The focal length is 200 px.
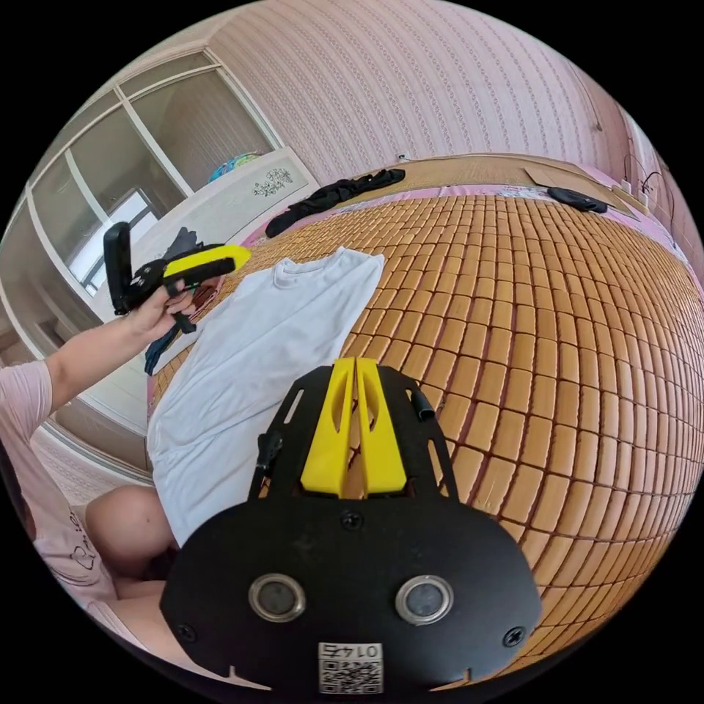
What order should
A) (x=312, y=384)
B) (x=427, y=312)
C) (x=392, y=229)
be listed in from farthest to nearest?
(x=392, y=229), (x=427, y=312), (x=312, y=384)

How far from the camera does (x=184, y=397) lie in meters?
0.321

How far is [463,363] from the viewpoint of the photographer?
0.158 meters

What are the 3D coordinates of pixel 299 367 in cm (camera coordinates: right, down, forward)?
(-6.2, 0.8, 22.8)

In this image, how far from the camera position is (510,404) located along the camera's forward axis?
4.84 inches

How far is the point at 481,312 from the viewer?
175 mm

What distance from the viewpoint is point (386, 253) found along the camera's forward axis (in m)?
0.301

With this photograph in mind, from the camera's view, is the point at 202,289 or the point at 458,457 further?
the point at 202,289

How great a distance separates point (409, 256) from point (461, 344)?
0.172 meters

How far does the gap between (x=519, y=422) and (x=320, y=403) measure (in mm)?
136

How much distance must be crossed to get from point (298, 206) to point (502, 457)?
1.076 meters

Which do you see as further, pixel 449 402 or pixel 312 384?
pixel 449 402

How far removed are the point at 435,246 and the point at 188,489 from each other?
494 mm

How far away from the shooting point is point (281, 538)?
3.8cm

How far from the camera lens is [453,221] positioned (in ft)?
0.940

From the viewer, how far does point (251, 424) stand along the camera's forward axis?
0.704 feet

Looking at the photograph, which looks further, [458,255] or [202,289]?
[202,289]

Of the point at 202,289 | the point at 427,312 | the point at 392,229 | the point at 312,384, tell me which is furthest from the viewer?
the point at 202,289

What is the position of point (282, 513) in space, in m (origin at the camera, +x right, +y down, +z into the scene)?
(-0.019, 0.041, 0.044)

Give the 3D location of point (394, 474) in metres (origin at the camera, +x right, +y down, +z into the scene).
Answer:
(0.013, 0.037, 0.060)

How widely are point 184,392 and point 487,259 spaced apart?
22.26 inches

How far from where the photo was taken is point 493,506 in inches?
3.55

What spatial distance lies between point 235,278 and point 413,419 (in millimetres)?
805
